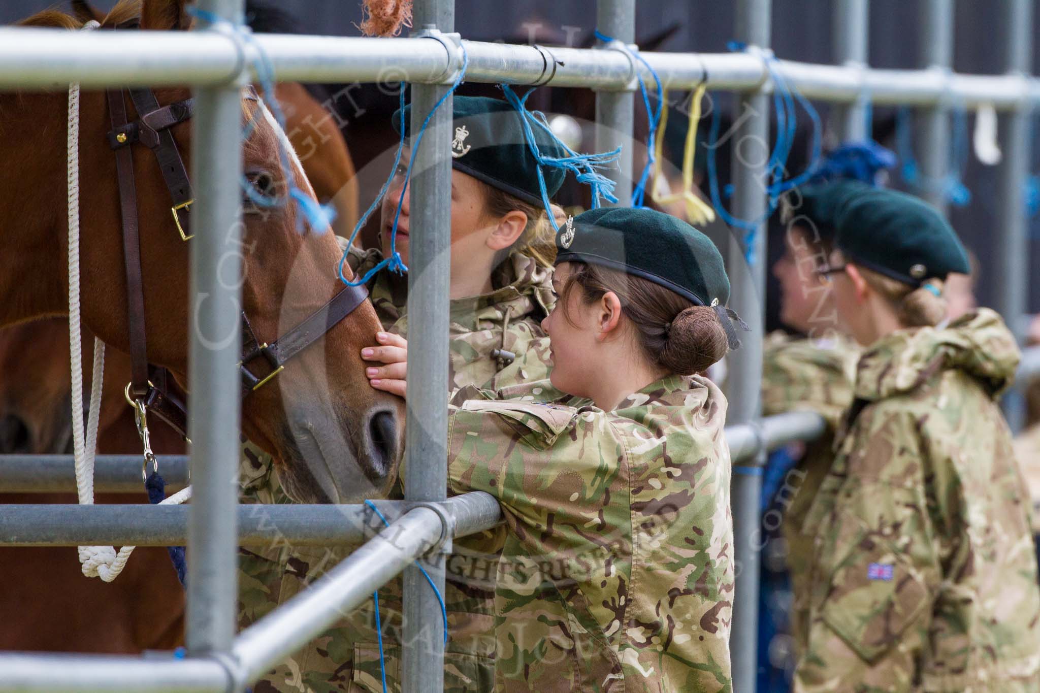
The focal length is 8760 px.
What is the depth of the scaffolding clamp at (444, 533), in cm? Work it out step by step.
Edges: (428, 501), (444, 554)
Physical size ≈ 6.7 cm
Apparent size = √((444 − 428)² + (554 − 501)²) = 55 px
Depth = focal length × physical size ÷ apparent size = 8760 × 6.7 ÷ 55 = 1067.1 cm
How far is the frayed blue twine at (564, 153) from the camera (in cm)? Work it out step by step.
Edges: (506, 84), (554, 230)
Physical size ≈ 19.4 cm
Apparent size = √((554 − 506)² + (230 − 84)²) = 154 px
Depth = focal length × physical size ÷ apparent size = 8760 × 19.4 ÷ 154 = 1103.5 cm
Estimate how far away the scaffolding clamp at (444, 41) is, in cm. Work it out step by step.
Edges: (436, 28), (436, 83)
Physical size ≈ 6.7 cm
Apparent size = 83 − 28 = 55 px
Depth = focal length × physical size ÷ apparent size = 8760 × 6.7 ÷ 55 = 1067.1 cm
